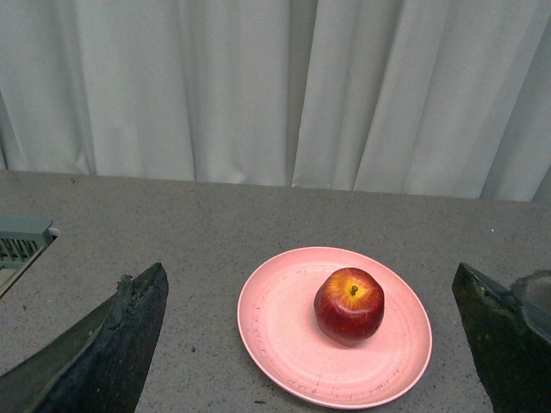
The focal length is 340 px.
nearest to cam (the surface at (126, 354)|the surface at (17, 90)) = surface at (126, 354)
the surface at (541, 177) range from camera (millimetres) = 696
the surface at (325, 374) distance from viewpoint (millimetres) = 367
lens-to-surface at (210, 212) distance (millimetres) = 614
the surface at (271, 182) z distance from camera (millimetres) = 704
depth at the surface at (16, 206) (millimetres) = 607
